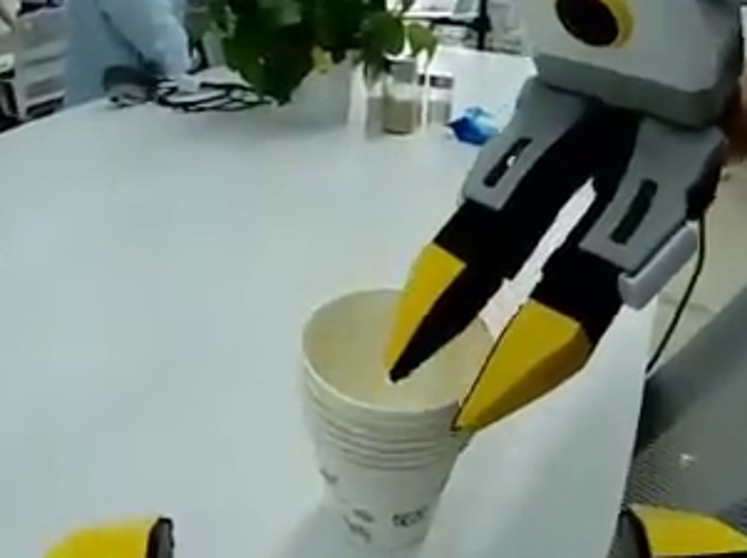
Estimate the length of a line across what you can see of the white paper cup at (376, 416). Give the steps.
Real size: about 6.2 cm
Endpoints: (304, 397), (464, 440)
Size in the image = sqrt((464 - 304)^2 + (440 - 397)^2) = 166 px
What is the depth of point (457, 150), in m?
0.773
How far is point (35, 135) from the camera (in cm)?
83.5
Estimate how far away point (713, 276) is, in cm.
206.8
